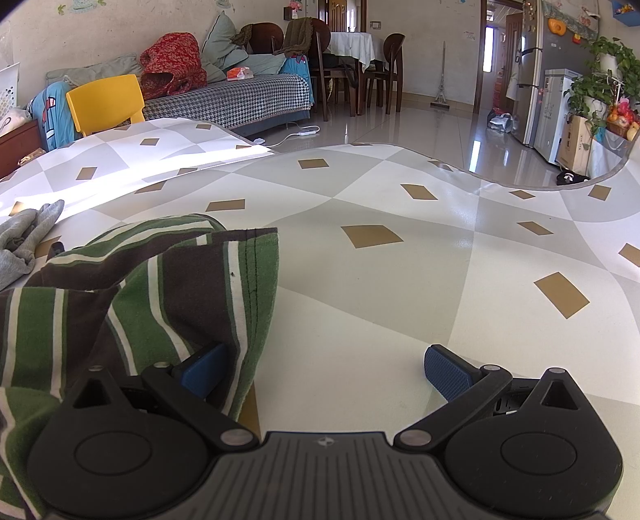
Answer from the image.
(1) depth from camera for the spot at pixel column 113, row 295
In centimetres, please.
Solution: 14.6 centimetres
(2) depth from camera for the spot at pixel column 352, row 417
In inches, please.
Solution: 5.0 inches
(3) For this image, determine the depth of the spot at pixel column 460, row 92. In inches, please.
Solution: 144.4 inches
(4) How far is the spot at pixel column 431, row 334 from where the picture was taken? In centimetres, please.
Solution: 16.5 centimetres
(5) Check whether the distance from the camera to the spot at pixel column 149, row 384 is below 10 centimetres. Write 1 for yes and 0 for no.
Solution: 1
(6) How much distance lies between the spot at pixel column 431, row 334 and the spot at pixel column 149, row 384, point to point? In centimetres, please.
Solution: 14.7 centimetres
